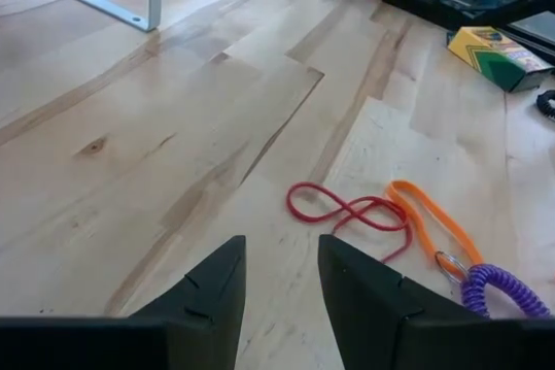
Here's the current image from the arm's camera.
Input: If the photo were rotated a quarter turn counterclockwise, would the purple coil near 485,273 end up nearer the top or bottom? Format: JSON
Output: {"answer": "top"}
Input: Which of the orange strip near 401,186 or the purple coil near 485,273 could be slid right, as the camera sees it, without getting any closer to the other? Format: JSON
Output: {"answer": "the purple coil"}
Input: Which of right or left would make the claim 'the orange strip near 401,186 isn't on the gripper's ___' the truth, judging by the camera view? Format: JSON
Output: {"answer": "left"}
